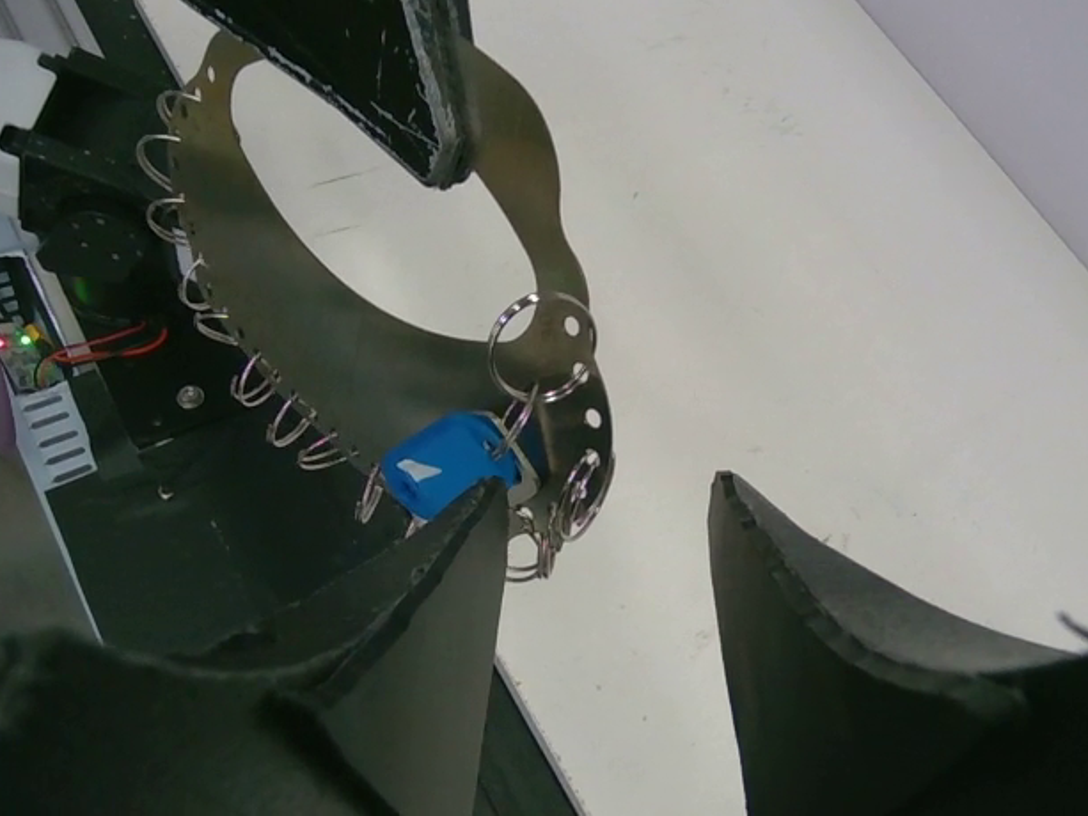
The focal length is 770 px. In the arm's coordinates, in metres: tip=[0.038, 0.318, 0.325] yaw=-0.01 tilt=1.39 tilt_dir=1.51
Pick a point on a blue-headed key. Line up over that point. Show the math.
Blue-headed key: at (442, 460)
Going straight down, the gripper lands at: (584, 516)
Error right in the picture ≈ -0.029 m
Error up in the picture ≈ 0.016 m
Picture right, in the arm's axes = (cos(yaw), sin(yaw)) = (cos(-0.01), sin(-0.01)) = (1.000, -0.010)
Picture up, in the arm's axes = (-sin(yaw), cos(yaw)) = (0.010, 1.000)
Move = error right * picture right + error up * picture up = -0.029 * (1.000, -0.010) + 0.016 * (0.010, 1.000) = (-0.029, 0.016) m
Goal = tip + move = (0.038, 0.318) + (-0.029, 0.016) = (0.009, 0.334) m
Distance to move = sqrt((-0.029)^2 + 0.016^2) = 0.033 m
Lined up before moving (within 0.02 m)? 0.033 >= 0.02, so no
